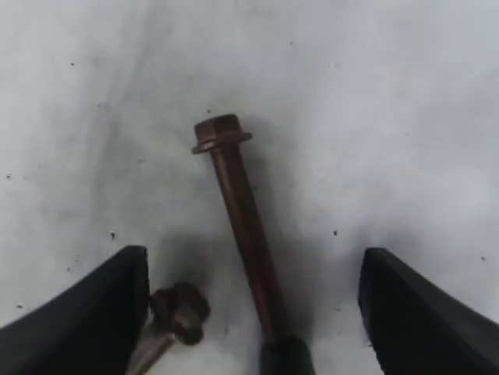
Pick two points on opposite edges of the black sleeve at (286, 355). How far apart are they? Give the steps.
Physical span ≈ 1.6 cm
Edges: (260, 355), (310, 355)
Span in the image = 310 − 260 = 50 px
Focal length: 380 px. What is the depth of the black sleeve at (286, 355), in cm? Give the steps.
Depth = focal length × physical span / span in the image = 380 × 1.6 / 50 = 12.2 cm
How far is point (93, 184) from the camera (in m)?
0.136
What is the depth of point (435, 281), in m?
0.135
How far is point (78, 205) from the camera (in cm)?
13.6
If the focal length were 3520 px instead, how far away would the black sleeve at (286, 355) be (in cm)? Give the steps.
Depth = focal length × physical span / span in the image = 3520 × 1.6 / 50 = 112.6 cm
